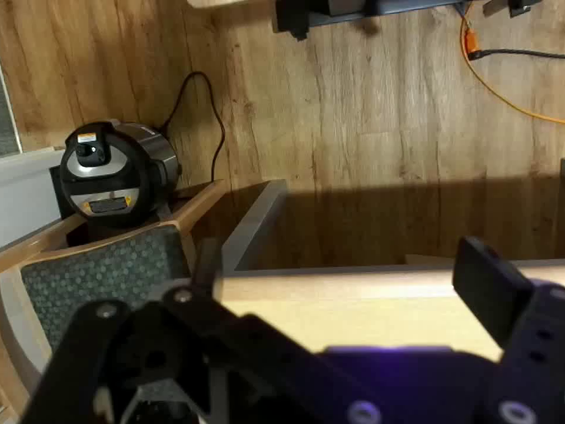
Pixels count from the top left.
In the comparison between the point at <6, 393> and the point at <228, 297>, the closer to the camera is the point at <228, 297>.
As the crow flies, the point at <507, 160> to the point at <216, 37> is 90 centimeters.
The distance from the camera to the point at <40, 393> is 8 centimeters.
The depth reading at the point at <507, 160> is 125 centimeters.
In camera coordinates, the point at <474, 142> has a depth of 125 centimeters.
